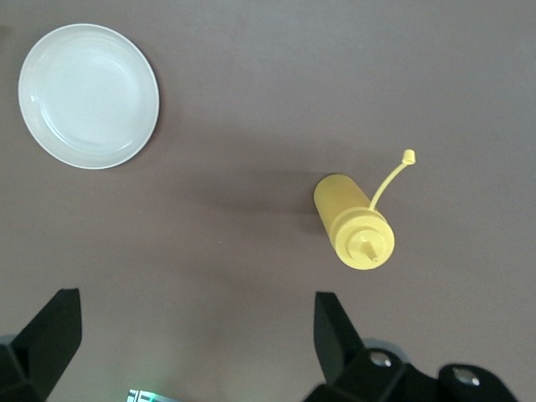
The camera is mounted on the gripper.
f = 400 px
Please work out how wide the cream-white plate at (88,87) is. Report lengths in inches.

I'd put it at 7.8 in.

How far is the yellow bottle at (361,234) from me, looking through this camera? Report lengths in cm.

Depth: 40.9 cm.

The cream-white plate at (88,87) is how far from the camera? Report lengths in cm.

The depth is 56.6 cm.

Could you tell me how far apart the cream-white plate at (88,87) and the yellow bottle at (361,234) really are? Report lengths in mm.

~411 mm

